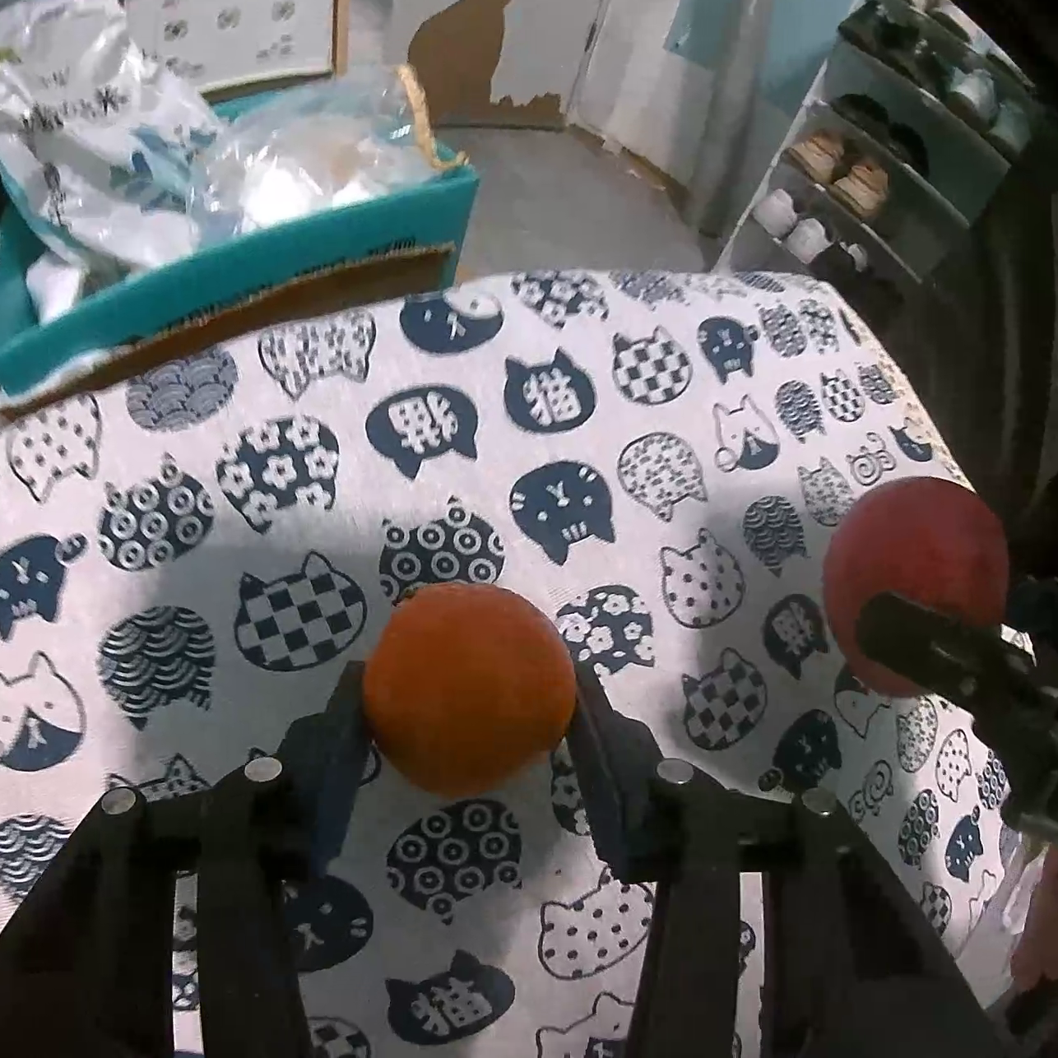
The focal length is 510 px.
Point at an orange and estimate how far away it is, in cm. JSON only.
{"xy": [466, 677], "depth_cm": 9.2}
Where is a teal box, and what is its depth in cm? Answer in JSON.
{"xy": [429, 213], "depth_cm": 29.4}
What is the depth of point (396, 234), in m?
0.294
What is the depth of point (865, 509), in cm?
10.9
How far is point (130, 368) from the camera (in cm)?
24.9
